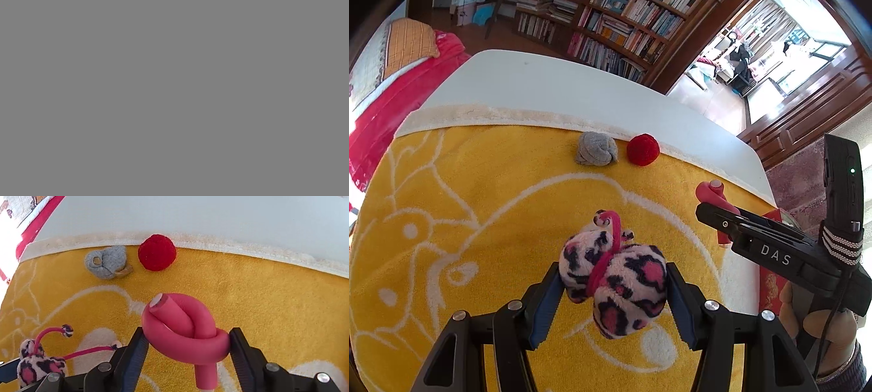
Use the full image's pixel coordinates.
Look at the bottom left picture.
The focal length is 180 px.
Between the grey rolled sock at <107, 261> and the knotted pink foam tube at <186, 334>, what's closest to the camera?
That's the knotted pink foam tube.
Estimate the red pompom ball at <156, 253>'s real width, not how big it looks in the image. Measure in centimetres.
The red pompom ball at <156, 253>: about 4.2 centimetres.
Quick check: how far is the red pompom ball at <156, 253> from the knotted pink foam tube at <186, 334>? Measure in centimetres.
Close to 10.7 centimetres.
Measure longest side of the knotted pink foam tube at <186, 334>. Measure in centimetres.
My estimate is 5.6 centimetres.
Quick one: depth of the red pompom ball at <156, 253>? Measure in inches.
Depth: 7.5 inches.
